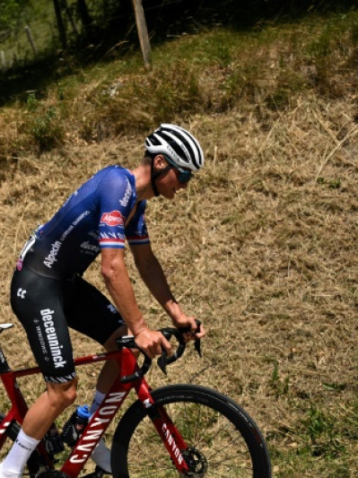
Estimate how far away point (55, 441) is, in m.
5.027
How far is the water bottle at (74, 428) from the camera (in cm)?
499.2
